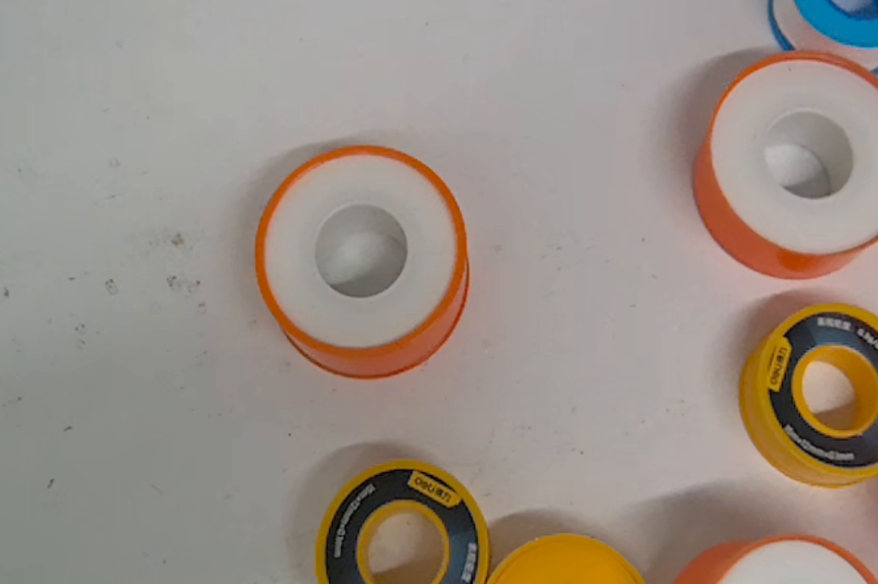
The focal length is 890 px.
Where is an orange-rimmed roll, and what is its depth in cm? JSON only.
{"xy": [362, 259], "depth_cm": 31.6}
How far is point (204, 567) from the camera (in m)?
0.29
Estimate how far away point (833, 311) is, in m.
0.29
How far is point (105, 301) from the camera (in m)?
0.31
